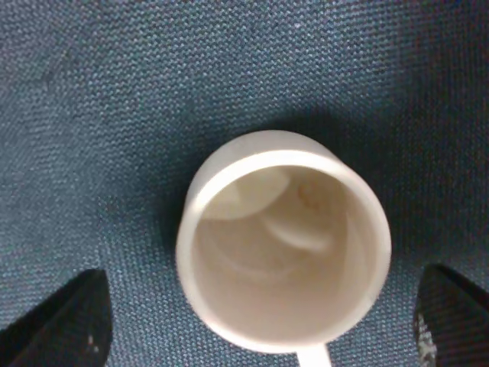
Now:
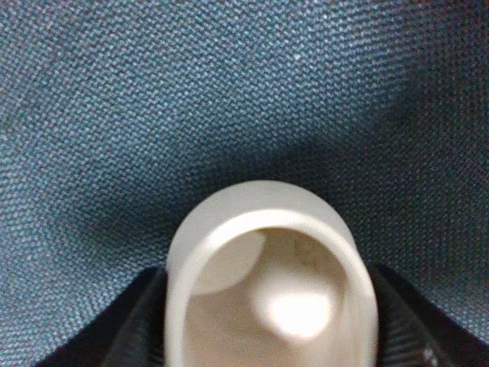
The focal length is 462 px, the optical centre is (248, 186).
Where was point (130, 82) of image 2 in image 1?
[156, 43]
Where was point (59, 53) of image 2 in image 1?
[98, 17]
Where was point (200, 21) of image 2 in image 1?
out of view
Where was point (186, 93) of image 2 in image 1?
[202, 56]
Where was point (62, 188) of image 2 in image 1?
[92, 136]
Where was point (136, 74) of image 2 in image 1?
[161, 37]
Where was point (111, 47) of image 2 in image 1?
[142, 12]
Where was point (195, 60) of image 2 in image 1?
[211, 28]
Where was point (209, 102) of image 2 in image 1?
[222, 65]
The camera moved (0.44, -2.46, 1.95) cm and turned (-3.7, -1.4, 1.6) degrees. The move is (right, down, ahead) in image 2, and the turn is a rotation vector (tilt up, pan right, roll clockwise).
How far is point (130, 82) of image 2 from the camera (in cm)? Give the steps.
In image 1: (156, 43)
Lens distortion: small
With the camera's turn undone = (156, 43) rotated by (3.7, 1.4, -1.6) degrees = (161, 13)
Parallax in y = 13 − 82 = -69 px
Pixels from centre = 13 − 186 = -173 px
Depth = (focal length × move down − pixels from centre × move ahead) / parallax = (462 × (-2.46) − (-173) × 1.95) / (-69) = (-1136.52 − (-337.35)) / (-69) = -799.17 / (-69) = 11.6 cm
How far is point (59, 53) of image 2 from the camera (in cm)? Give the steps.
In image 1: (98, 17)
Lens distortion: small
With the camera's turn undone = (98, 17) rotated by (3.7, 1.4, -1.6) degrees = (102, -12)
Parallax in y = -12 − 53 = -65 px
Pixels from centre = -12 − 186 = -198 px
Depth = (focal length × move down − pixels from centre × move ahead) / parallax = (462 × (-2.46) − (-198) × 1.95) / (-65) = (-1136.52 − (-386.1)) / (-65) = -750.42 / (-65) = 11.5 cm
